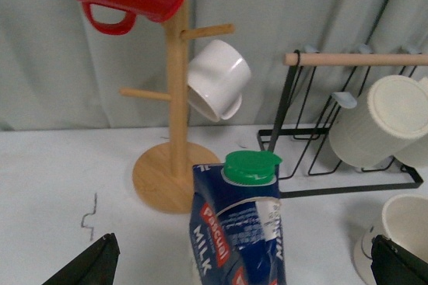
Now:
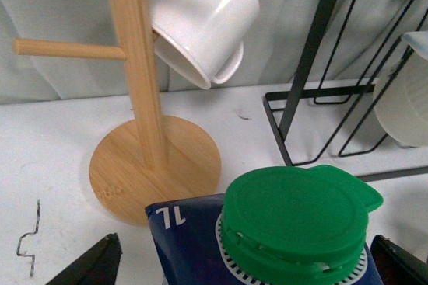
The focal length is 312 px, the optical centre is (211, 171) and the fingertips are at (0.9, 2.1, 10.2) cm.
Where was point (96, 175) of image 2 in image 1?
[136, 178]
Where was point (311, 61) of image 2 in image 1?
[285, 110]
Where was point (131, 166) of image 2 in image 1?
[161, 174]
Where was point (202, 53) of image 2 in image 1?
[215, 99]
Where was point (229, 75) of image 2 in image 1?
[232, 114]
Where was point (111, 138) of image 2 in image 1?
[147, 155]
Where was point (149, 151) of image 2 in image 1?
[176, 163]
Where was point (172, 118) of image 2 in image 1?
[191, 144]
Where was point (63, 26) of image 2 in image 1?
[127, 78]
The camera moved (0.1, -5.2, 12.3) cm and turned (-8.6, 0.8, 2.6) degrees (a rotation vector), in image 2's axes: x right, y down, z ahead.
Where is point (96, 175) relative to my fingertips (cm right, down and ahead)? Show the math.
Match in image 1: (136, 178)
Lens distortion: small
With the camera's turn undone = (136, 178) rotated by (8.6, -0.8, -2.6) degrees = (130, 134)
Disparity in y = 134 − 175 = -41 px
Pixels from centre = 134 − 171 = -37 px
Depth = (focal length × move down − pixels from centre × move ahead) ÷ disparity = (312 × (-5.2) − (-37) × 12.3) ÷ (-41) = (-1622.4 − (-455.1)) ÷ (-41) = -1167.3 ÷ (-41) = 28.5 cm
Right of the camera = (x − centre x) × depth ÷ focal length = (96 − 211) × 28.5 ÷ 312 = -10.5 cm
Down from the camera = (y − centre y) × depth ÷ focal length = (175 − 171) × 28.5 ÷ 312 = 0.4 cm
From the fingertips = (right, down, depth) − fingertips = (-10.5, 0.4, 28.5) − (0.9, 2.1, 10.2) = (-11.4, -1.7, 18.3) cm
Would closing now pinch that exact spot? no
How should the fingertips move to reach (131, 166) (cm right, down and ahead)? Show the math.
Match in image 1: (161, 174)
Lens distortion: small
With the camera's turn undone = (161, 174) rotated by (8.6, -0.8, -2.6) degrees = (155, 129)
Disparity in y = 129 − 166 = -37 px
Pixels from centre = 129 − 171 = -42 px
Depth = (focal length × move down − pixels from centre × move ahead) ÷ disparity = (312 × (-5.2) − (-42) × 12.3) ÷ (-37) = (-1622.4 − (-516.6)) ÷ (-37) = -1105.8 ÷ (-37) = 29.9 cm
Right of the camera = (x − centre x) × depth ÷ focal length = (131 − 211) × 29.9 ÷ 312 = -7.7 cm
Down from the camera = (y − centre y) × depth ÷ focal length = (166 − 171) × 29.9 ÷ 312 = -0.5 cm
From the fingertips = (right, down, depth) − fingertips = (-7.7, -0.5, 29.9) − (0.9, 2.1, 10.2) = (-8.6, -2.6, 19.7) cm
Would closing now pinch that exact spot? no
